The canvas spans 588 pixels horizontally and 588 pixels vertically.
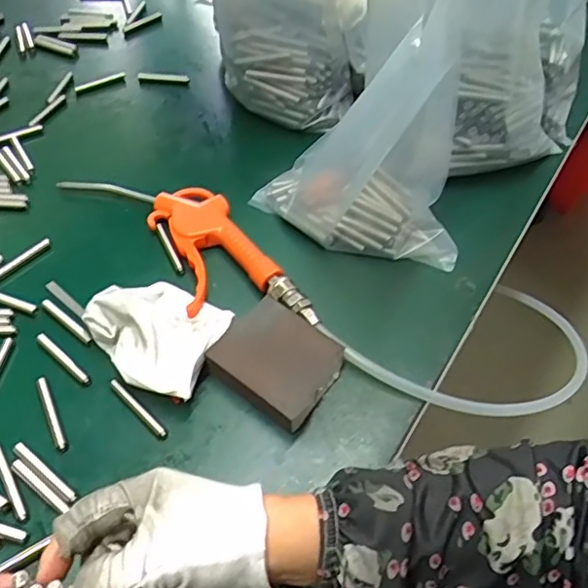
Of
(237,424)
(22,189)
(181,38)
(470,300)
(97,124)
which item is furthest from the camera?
(181,38)

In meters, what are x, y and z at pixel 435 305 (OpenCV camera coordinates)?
(0.119, 0.009, 0.478)

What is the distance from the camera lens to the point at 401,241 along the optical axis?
0.49 metres

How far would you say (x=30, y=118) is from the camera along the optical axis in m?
0.61

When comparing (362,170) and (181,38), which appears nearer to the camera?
(362,170)

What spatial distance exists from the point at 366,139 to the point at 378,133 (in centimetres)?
1.2

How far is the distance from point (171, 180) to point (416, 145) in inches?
9.31

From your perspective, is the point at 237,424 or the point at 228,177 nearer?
the point at 237,424

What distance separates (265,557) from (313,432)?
0.404 ft

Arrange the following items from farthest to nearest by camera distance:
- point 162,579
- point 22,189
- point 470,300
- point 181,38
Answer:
point 181,38 > point 22,189 > point 470,300 > point 162,579

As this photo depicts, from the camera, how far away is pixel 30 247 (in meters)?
0.49

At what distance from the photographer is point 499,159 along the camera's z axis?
53.3cm

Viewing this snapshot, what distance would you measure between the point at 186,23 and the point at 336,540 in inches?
26.97

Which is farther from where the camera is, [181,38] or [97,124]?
[181,38]

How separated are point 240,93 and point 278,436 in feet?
1.19

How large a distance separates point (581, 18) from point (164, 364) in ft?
1.62

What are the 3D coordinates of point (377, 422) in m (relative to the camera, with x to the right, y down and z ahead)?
(0.058, 0.089, 0.395)

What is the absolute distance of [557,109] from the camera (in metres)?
0.59

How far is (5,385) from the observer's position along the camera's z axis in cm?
41.2

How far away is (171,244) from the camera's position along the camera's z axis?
0.49 m

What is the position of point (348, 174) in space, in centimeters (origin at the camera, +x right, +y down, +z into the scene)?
(4.1, -9.0, 42.8)

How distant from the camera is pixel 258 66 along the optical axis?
54.8 cm

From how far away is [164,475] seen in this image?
299 mm
